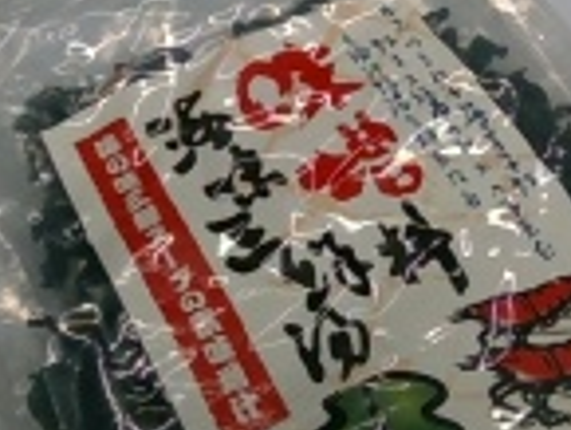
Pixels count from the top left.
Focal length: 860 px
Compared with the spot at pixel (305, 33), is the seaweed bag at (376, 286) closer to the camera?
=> yes
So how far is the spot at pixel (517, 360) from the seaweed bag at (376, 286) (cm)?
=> 3.2 centimetres
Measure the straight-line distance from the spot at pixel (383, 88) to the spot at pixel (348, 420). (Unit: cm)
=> 8.0 centimetres
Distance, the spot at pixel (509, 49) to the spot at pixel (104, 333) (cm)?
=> 12.4 centimetres
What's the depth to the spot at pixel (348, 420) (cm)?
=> 16.5 centimetres
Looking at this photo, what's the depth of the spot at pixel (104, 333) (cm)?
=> 17.1 centimetres
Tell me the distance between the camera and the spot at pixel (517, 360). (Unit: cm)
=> 17.4 centimetres
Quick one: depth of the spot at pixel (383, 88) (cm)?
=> 20.5 centimetres
